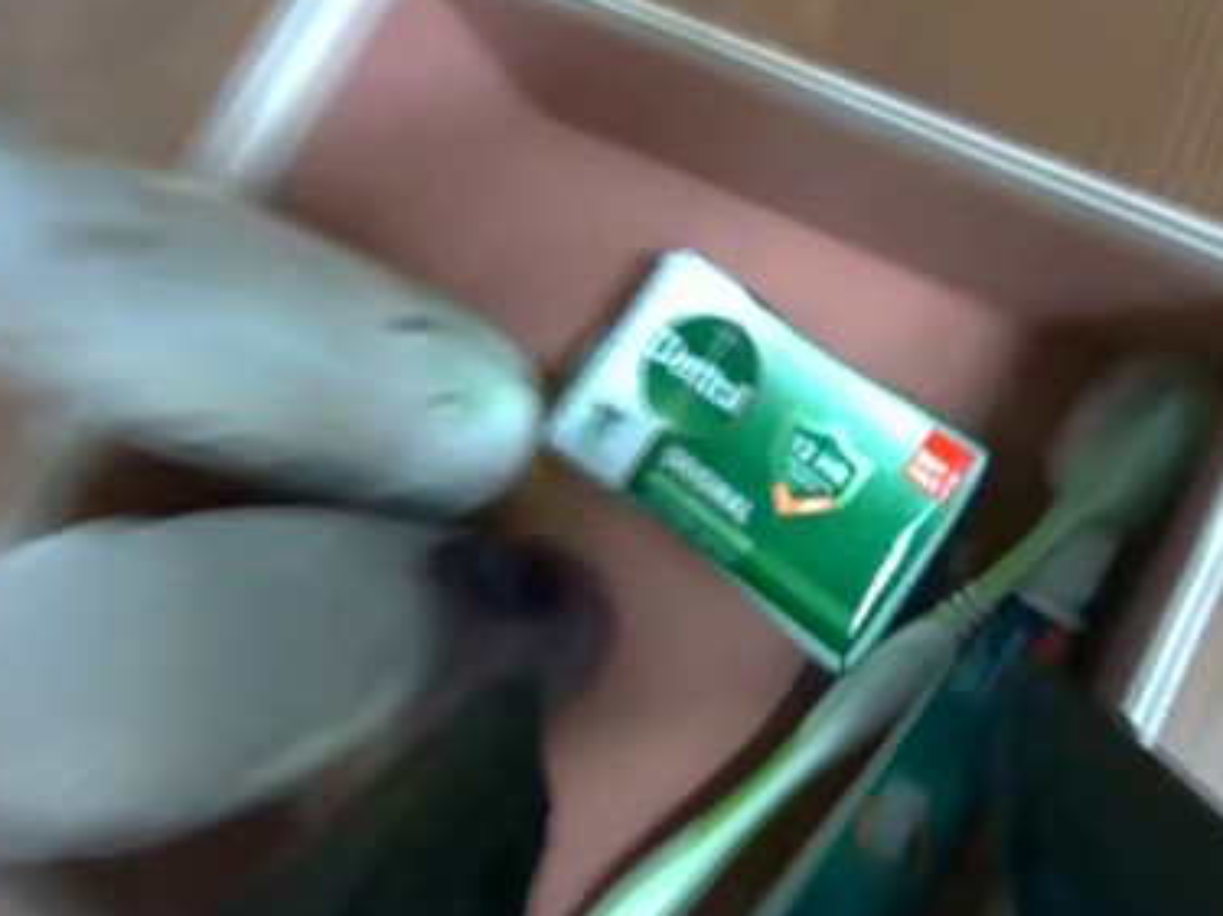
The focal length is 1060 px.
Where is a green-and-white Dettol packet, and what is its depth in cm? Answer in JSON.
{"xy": [715, 418], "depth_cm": 23.7}
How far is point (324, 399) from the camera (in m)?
0.17
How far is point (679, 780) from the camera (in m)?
0.24
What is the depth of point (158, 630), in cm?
14.8
